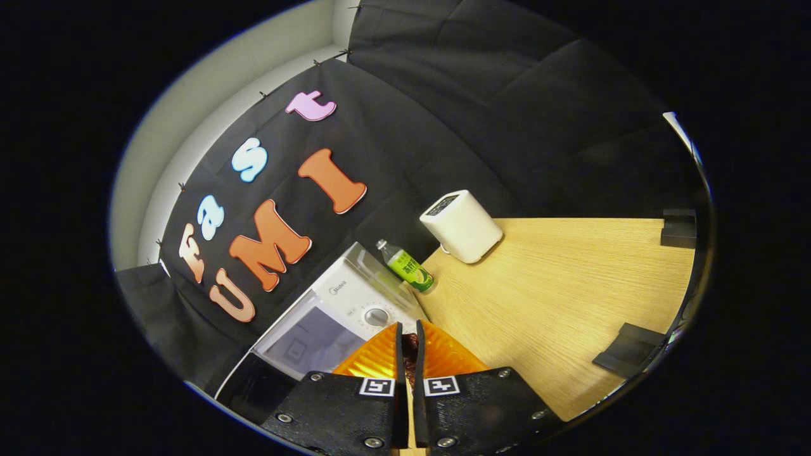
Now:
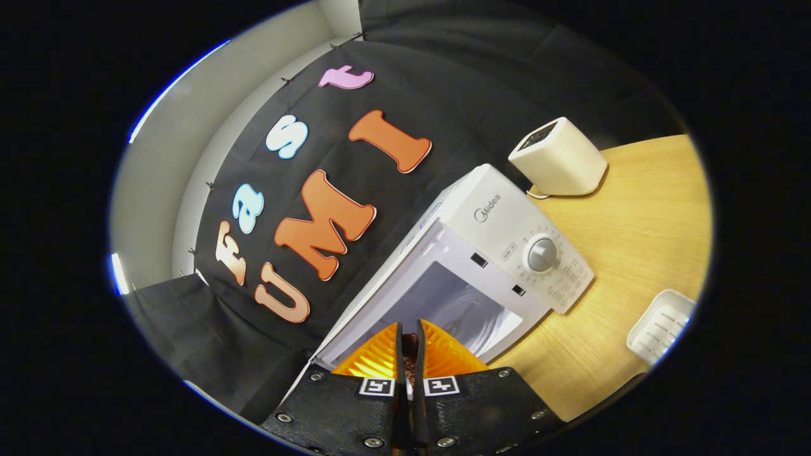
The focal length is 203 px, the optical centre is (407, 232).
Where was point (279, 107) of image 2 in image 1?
[249, 126]
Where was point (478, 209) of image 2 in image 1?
[332, 288]
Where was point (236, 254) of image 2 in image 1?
[196, 255]
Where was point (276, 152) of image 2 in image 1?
[239, 173]
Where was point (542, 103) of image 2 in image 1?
[483, 153]
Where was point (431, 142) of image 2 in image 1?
[366, 188]
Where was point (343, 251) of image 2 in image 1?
[283, 270]
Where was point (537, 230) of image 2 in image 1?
[372, 303]
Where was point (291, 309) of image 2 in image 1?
[239, 310]
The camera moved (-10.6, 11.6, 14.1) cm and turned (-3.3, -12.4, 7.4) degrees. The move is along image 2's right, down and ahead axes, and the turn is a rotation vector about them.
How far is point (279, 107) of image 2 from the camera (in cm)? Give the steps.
Same point in image 1: (249, 126)
Lens distortion: too large to triangulate
Depth: about 64.2 cm
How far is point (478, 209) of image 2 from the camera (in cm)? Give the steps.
Same point in image 1: (332, 288)
Lens distortion: too large to triangulate
Depth: about 17.9 cm
